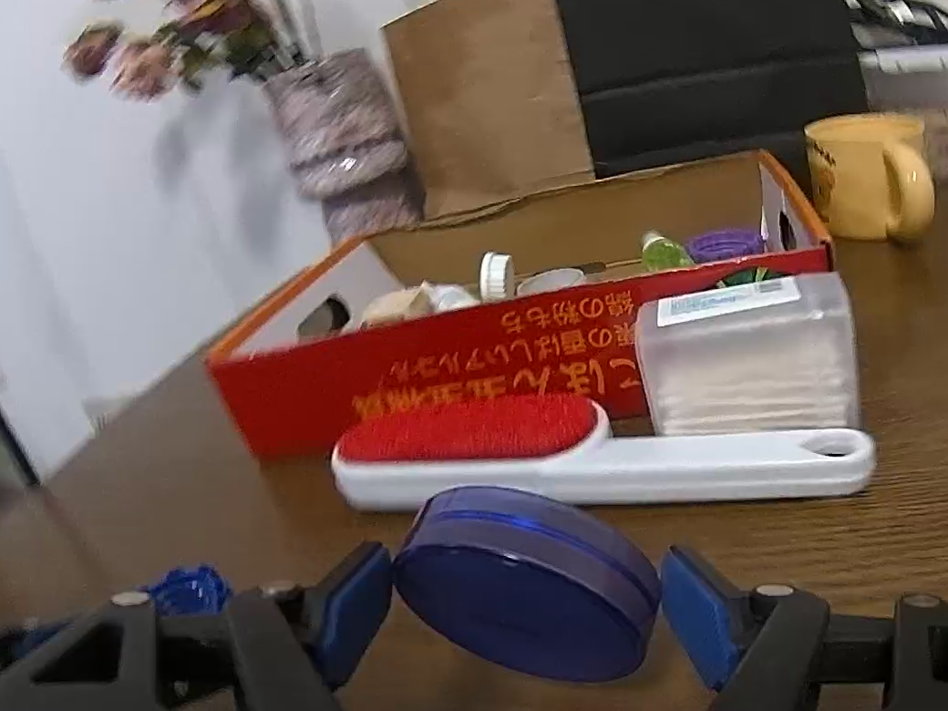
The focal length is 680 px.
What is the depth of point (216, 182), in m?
0.859
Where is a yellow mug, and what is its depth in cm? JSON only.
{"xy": [868, 160], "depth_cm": 40.4}
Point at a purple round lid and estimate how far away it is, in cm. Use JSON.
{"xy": [533, 584], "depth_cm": 12.8}
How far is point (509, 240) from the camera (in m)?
0.516
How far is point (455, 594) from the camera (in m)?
0.138
